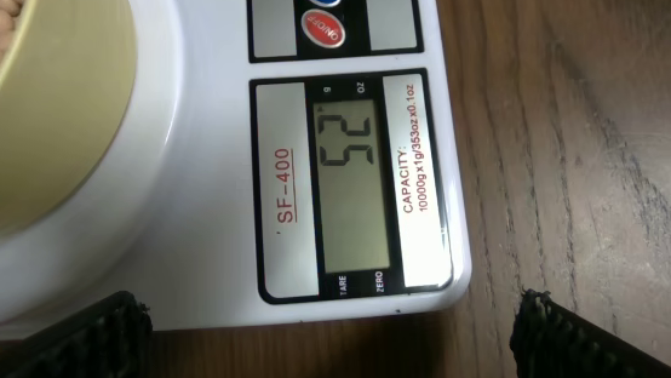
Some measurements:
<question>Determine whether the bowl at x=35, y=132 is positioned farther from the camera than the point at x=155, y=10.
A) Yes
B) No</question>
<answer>B)</answer>
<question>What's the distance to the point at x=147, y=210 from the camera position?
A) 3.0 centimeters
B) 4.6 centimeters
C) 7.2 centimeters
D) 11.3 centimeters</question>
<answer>D)</answer>
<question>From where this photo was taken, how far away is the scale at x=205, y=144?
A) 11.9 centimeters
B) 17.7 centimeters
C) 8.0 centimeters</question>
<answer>A)</answer>
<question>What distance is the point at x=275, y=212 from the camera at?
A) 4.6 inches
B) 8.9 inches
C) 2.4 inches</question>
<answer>A)</answer>
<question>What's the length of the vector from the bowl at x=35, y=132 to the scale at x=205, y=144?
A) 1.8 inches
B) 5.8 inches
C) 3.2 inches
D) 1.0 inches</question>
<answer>A)</answer>
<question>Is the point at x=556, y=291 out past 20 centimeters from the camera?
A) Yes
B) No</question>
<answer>B)</answer>
